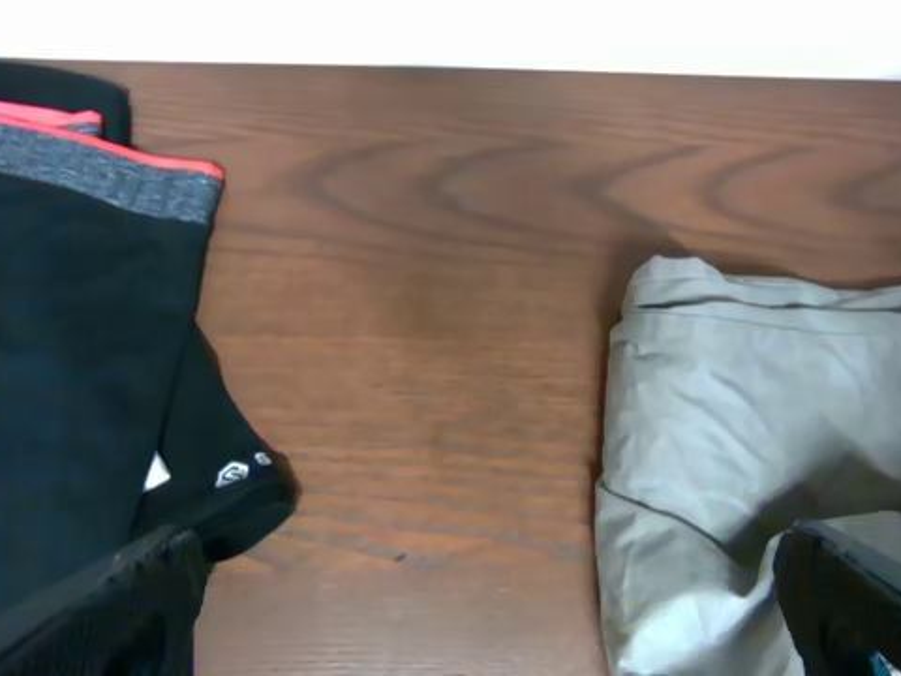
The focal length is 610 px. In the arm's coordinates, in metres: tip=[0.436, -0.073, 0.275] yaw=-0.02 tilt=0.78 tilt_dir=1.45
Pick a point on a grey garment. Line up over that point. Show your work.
Grey garment: at (815, 402)
Spot straight below the gripper: (443, 542)
Error right in the picture ≈ 0.220 m
Error up in the picture ≈ 0.082 m
Picture right, in the arm's axes = (cos(yaw), sin(yaw)) = (cos(-0.02), sin(-0.02)) = (1.000, -0.020)
Picture up, in the arm's axes = (-sin(yaw), cos(yaw)) = (0.020, 1.000)
Move = error right × picture right + error up × picture up = 0.220 × (1.000, -0.020) + 0.082 × (0.020, 1.000) = (0.222, 0.078) m
Goal = tip + move = (0.436, -0.073) + (0.222, 0.078) = (0.658, 0.005) m
Distance to move = √(0.222² + 0.078²) = 0.235 m
Lined up before moving (within 0.02 m)? 0.235 ≥ 0.02, so no
